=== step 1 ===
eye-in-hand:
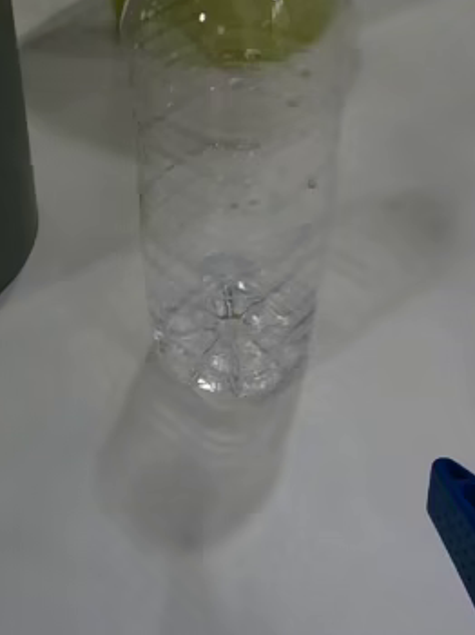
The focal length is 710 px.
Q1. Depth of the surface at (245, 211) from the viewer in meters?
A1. 0.217

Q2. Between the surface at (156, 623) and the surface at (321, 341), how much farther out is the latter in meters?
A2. 0.076

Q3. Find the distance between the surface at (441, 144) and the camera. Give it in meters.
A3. 0.404

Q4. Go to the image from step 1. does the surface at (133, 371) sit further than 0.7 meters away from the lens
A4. No

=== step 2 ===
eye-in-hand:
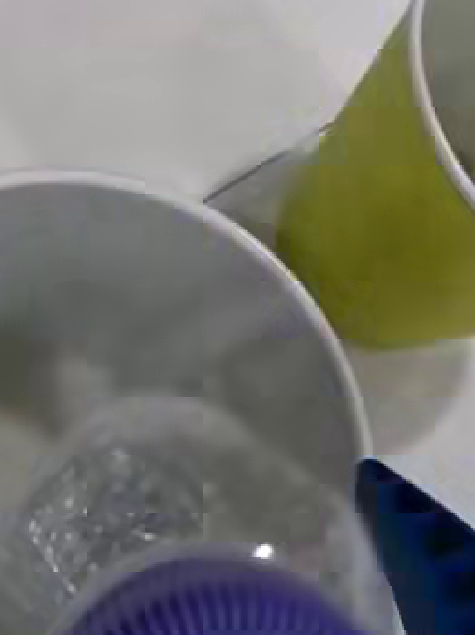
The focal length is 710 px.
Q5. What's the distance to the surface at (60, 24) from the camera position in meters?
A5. 0.508

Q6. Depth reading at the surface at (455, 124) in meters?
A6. 0.486

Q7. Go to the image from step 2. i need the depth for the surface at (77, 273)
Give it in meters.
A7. 0.325

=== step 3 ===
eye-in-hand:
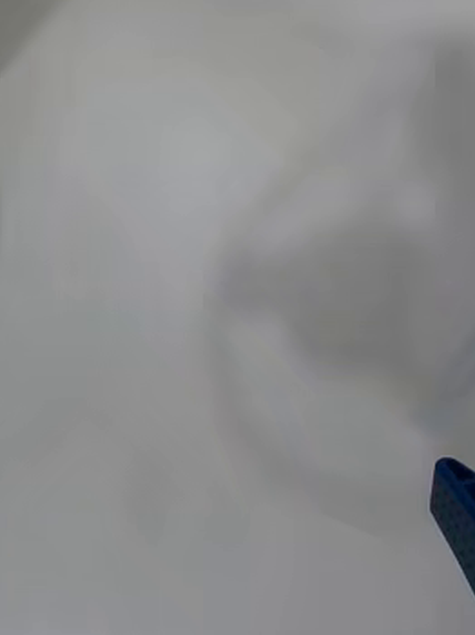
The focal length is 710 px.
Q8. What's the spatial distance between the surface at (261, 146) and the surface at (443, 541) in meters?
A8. 0.236

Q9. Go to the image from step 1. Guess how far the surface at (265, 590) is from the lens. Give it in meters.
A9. 0.246

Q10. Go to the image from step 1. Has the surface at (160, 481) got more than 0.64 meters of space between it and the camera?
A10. No

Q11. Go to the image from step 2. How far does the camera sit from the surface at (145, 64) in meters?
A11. 0.519

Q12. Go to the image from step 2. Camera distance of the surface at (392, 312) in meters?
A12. 0.429

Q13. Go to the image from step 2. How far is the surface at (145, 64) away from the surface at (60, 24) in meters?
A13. 0.069

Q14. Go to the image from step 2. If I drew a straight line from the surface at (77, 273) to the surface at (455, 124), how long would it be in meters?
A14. 0.294

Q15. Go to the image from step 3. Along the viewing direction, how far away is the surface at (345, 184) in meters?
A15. 0.413

